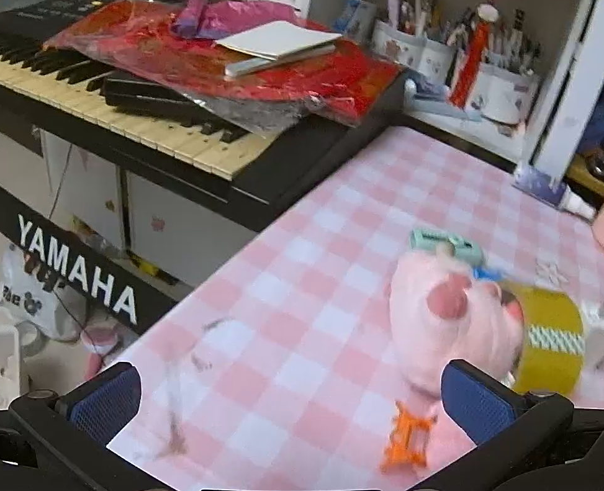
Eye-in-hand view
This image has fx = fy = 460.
**Question:** What is the direct line distance between the spot at pixel x=23, y=99 and the spot at pixel x=99, y=3, in cm? Round it. Say it as you would aloud.
**Answer:** thirty centimetres

**Question:** Tell me the distance from the viewpoint to the spot at pixel x=334, y=321. Give it in cm. Round it. Say it as you would aloud.
**Answer:** thirty-two centimetres

**Question:** Okay, the spot at pixel x=493, y=159 versus the spot at pixel x=23, y=99: which one's closer to the camera?
**Answer:** the spot at pixel x=23, y=99

**Question:** How much distance separates the camera from the spot at pixel x=159, y=458, in cm? Round it. Say it as you would aloud.
**Answer:** twenty-two centimetres

**Question:** Say the depth of the spot at pixel x=99, y=3. Give it in cm. Round it. Say it as you would aloud.
**Answer:** sixty-nine centimetres

**Question:** From this vantage point, how far off is the spot at pixel x=292, y=5, in cm? Round it. Say it as you would aloud.
**Answer:** sixty-nine centimetres

**Question:** What's the depth of the spot at pixel x=139, y=255 in this frame, in cm? Round it. Say it as you would aloud.
**Answer:** one hundred twenty-two centimetres

**Question:** Kindly provide the distance between the spot at pixel x=334, y=321 and the spot at pixel x=159, y=458. Give it in cm. Round it. Say it as you would aloud.
**Answer:** fifteen centimetres

